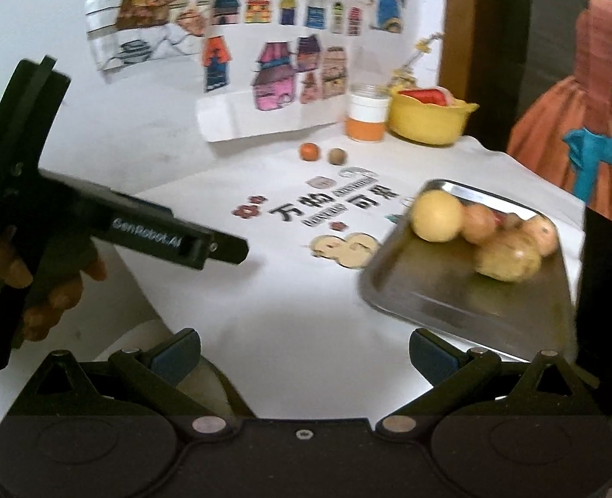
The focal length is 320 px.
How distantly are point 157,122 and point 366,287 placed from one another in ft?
1.088

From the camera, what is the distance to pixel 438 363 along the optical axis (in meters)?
0.101

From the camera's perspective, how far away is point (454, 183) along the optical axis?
44.0 cm

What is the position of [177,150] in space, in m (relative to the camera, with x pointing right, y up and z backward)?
(-0.178, 0.136, -0.411)

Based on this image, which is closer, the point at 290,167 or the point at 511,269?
the point at 511,269

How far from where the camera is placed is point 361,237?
1.105 feet

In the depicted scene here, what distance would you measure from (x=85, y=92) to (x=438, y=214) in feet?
1.373

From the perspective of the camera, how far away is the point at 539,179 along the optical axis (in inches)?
21.51

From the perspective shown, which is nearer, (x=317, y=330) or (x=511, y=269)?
(x=317, y=330)

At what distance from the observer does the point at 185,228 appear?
147mm

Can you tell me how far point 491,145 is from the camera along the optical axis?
84.4 cm

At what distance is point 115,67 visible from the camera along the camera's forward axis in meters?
0.292

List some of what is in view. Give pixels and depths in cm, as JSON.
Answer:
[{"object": "yellow lemon-like fruit", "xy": [436, 215], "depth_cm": 31.0}, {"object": "steel tray", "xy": [430, 297], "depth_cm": 26.7}, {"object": "small orange fruit", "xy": [309, 152], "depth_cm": 49.4}, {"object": "yellow bowl", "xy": [428, 121], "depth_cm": 56.2}, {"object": "brown round fruit", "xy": [337, 156], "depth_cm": 48.6}, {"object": "white-orange jar", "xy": [365, 117], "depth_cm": 56.5}]

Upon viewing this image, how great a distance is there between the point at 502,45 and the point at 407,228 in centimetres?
78.5

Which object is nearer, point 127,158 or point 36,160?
point 36,160

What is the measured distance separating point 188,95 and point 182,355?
0.386m

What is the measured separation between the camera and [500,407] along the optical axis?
0.055m

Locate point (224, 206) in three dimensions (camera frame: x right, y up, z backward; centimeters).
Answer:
(-9.8, 5.1, -37.8)
